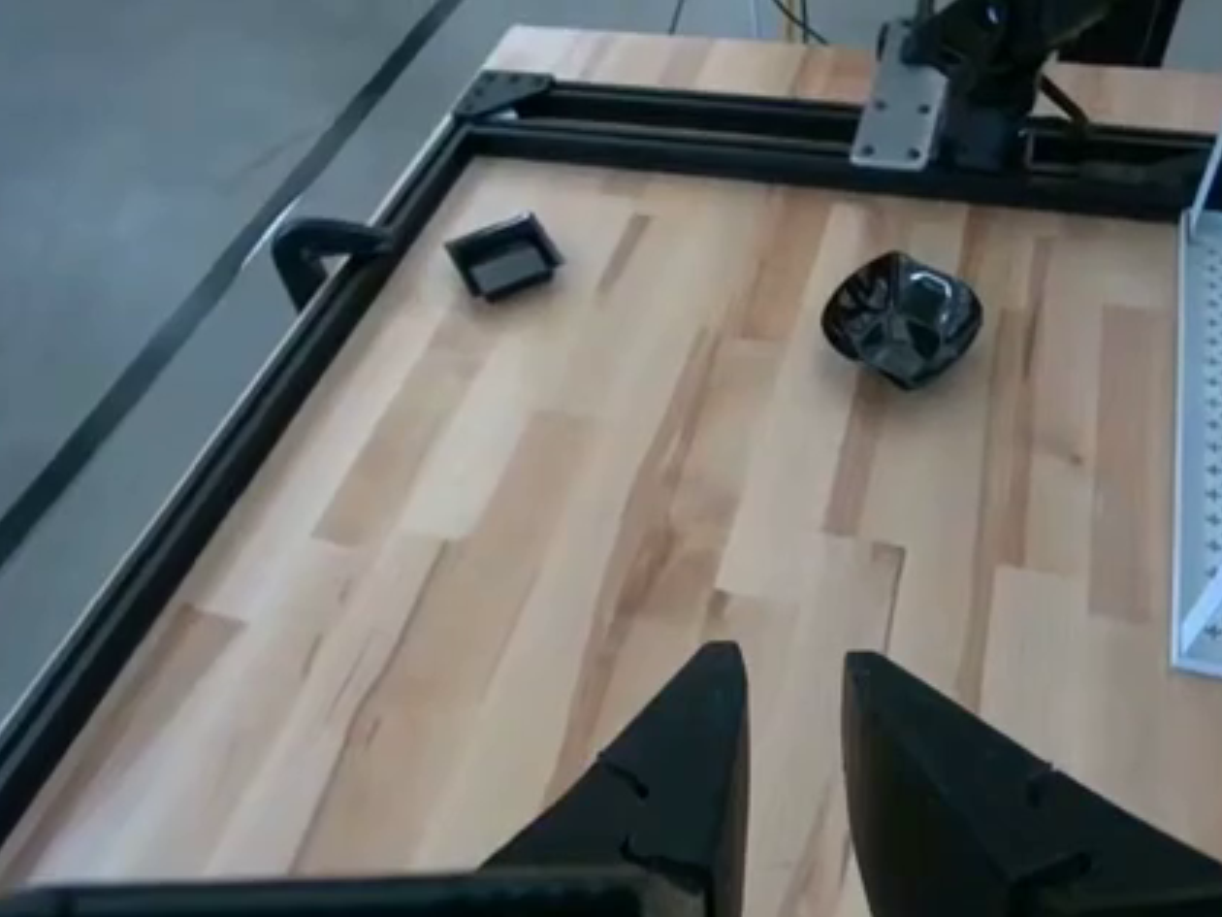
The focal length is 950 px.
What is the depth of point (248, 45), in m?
2.614
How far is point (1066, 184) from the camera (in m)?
0.599
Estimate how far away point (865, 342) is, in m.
0.520
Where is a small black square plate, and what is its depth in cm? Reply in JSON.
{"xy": [504, 254], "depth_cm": 60.7}
